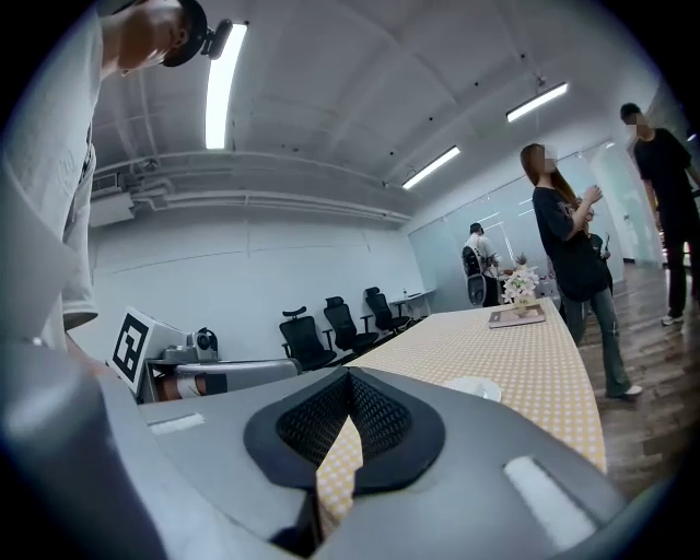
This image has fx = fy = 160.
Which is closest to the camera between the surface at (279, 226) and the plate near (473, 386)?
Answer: plate near (473, 386)
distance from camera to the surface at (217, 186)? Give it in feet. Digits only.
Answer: 6.7
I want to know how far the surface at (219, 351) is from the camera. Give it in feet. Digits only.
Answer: 5.6
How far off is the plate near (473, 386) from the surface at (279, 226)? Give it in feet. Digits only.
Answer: 9.9
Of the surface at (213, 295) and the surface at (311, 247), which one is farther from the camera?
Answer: surface at (311, 247)
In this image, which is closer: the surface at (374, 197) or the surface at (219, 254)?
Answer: surface at (219, 254)
